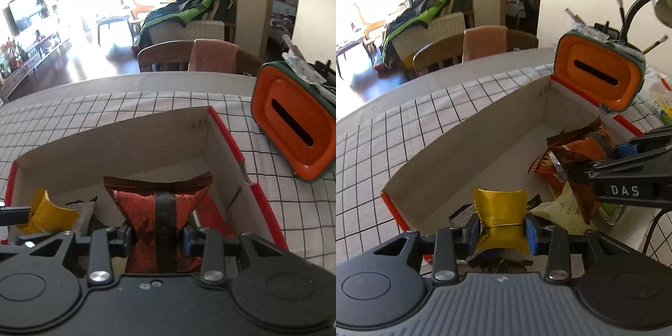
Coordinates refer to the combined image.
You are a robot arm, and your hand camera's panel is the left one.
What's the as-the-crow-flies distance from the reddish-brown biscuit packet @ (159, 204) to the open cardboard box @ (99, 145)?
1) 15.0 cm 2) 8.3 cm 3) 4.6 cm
1) 15.0 cm
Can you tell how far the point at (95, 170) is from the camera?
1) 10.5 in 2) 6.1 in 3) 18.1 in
1) 10.5 in
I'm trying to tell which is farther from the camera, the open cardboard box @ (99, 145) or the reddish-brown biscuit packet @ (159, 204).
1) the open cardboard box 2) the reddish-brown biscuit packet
1) the open cardboard box
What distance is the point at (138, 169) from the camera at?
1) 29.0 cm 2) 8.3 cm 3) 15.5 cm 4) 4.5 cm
1) 29.0 cm
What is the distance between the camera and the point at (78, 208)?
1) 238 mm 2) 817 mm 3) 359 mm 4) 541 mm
1) 238 mm
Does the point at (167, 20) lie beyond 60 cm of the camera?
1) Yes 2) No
1) Yes
